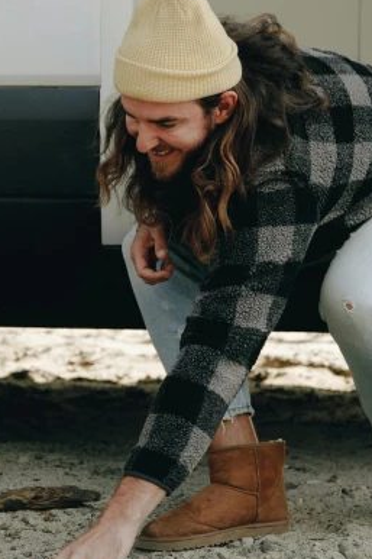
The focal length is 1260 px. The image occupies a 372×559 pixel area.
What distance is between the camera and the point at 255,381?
14.0ft

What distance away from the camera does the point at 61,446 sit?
3414 mm

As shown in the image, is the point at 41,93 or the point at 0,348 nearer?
the point at 41,93

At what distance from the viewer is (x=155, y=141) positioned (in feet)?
7.28

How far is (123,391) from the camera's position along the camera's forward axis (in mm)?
4129

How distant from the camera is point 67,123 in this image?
2708mm

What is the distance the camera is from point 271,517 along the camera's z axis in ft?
8.91

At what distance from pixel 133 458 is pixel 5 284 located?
808mm

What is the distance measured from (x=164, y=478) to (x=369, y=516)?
86cm

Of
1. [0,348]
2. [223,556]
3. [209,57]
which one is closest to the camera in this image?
[209,57]

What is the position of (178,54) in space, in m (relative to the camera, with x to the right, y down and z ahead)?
(-0.01, -0.38, 2.13)

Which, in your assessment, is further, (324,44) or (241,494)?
(324,44)

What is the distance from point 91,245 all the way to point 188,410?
0.70 m

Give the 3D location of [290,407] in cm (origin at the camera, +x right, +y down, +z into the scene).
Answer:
(32, 40, 391)

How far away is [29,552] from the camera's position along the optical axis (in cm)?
263

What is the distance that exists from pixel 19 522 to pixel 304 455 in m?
0.88

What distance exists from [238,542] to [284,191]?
0.80m

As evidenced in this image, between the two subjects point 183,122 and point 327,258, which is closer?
point 183,122

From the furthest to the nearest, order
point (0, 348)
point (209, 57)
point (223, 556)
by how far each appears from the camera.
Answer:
point (0, 348) > point (223, 556) > point (209, 57)

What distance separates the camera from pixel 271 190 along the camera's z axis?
2350 millimetres

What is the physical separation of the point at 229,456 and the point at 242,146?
74 cm

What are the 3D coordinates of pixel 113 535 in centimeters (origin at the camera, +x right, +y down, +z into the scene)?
(-11, 40, 199)

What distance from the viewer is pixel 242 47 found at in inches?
94.7
